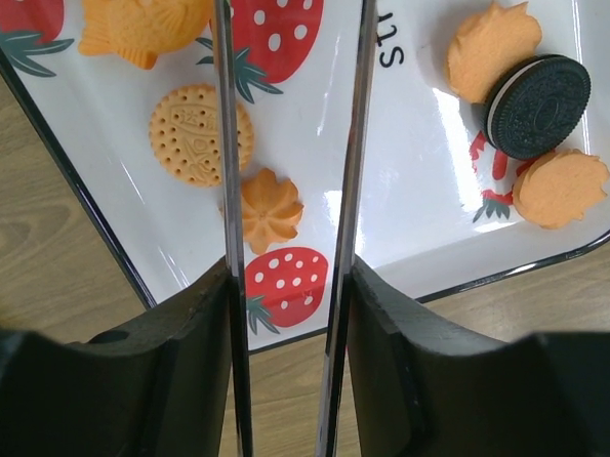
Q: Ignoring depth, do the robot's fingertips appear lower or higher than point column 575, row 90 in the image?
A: lower
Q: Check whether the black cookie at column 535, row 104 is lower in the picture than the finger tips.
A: no
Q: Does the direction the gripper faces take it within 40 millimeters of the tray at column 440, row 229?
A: no
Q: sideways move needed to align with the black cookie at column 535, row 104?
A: right 105 millimeters
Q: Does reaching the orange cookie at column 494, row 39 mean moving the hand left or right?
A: right
